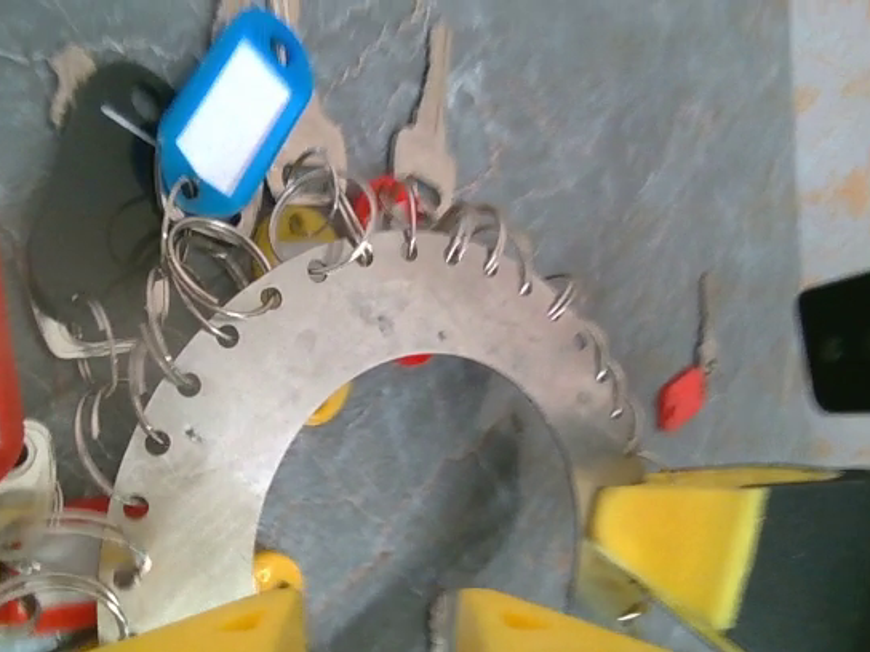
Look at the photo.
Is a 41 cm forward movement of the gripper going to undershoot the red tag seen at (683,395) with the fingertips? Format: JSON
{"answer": false}
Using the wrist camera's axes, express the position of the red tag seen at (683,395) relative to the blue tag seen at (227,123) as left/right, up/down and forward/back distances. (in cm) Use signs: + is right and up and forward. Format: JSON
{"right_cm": 17.5, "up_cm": -5.6, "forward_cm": 17.4}
